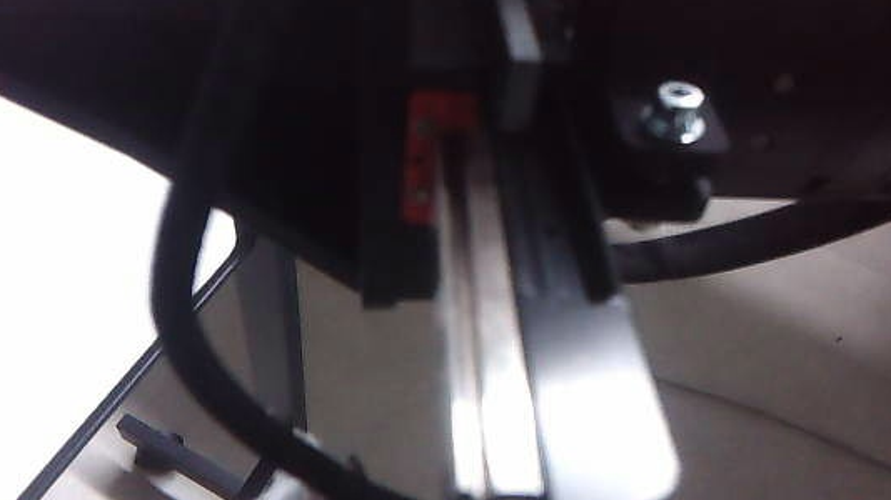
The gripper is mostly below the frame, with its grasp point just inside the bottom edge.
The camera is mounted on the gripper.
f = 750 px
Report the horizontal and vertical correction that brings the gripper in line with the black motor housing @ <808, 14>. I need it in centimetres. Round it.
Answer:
right 6, up 5
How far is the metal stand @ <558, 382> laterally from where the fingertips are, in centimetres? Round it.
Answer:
right 2
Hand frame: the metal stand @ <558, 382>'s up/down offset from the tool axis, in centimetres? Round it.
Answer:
up 4
